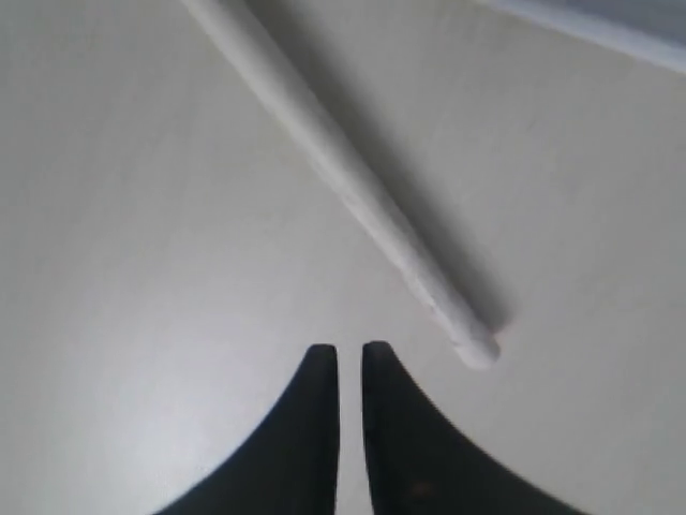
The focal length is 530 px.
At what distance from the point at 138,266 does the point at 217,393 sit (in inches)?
2.52

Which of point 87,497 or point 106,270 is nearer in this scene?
point 106,270

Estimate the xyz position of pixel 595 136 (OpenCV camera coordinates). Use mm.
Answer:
(82, -32, 172)

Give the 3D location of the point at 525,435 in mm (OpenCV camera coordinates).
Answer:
(77, 83, 224)

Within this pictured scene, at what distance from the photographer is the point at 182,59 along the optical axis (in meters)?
0.169

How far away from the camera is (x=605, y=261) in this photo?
0.622 feet

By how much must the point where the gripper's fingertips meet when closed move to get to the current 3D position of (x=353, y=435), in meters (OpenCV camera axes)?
(0.003, 0.052, 0.109)

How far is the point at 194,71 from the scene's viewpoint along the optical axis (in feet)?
0.560

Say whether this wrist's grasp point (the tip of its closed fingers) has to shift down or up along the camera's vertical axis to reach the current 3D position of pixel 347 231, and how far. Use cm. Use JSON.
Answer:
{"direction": "up", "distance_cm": 3.6}

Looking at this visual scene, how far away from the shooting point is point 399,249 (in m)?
0.187

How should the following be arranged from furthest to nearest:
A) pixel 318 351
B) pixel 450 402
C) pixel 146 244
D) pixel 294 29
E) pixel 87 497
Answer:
pixel 87 497 → pixel 450 402 → pixel 146 244 → pixel 294 29 → pixel 318 351

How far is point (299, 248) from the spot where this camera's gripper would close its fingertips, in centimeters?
8.1

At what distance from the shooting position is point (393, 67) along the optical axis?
16.7 cm

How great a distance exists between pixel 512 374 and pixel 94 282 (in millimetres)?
168

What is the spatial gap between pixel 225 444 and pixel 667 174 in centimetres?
20.4

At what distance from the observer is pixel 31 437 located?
0.244m

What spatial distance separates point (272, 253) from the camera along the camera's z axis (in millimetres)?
196

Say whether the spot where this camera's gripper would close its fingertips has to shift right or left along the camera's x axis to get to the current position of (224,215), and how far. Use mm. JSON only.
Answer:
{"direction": "left", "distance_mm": 44}

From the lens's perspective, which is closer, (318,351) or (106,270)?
(318,351)

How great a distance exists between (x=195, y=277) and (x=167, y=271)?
0.035 ft

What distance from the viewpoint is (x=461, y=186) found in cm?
18.1

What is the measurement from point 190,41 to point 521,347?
0.530 feet

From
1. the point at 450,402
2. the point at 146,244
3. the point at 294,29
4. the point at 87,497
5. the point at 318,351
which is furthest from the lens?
the point at 87,497

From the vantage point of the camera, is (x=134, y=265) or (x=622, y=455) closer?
(x=134, y=265)

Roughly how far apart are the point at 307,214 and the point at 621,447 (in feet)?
0.544

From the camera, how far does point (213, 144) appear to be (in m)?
0.180

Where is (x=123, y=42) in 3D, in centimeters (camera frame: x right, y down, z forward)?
(-6.9, -6.1, 16.9)
